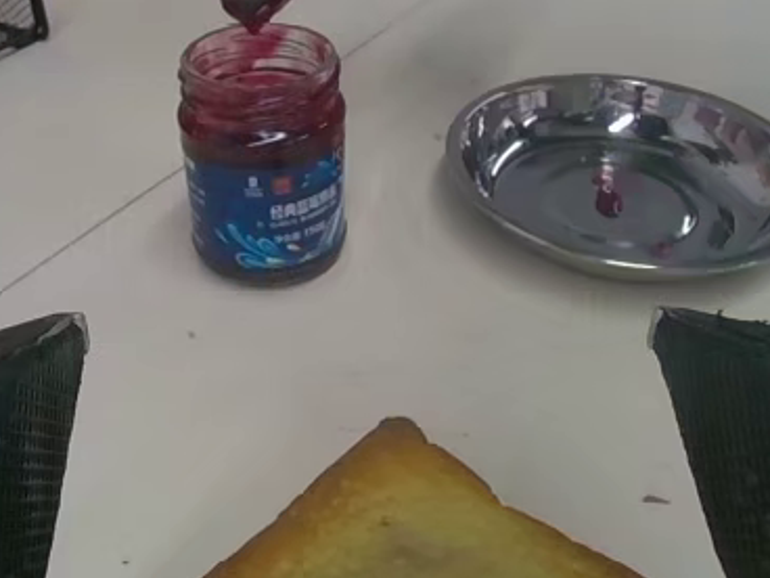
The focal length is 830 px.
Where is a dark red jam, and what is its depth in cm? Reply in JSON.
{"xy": [264, 103], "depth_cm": 26.0}
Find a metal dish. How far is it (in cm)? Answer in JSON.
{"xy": [626, 176], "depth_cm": 34.8}
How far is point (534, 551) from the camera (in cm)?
19.7
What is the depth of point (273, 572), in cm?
19.6
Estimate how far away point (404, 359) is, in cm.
27.7
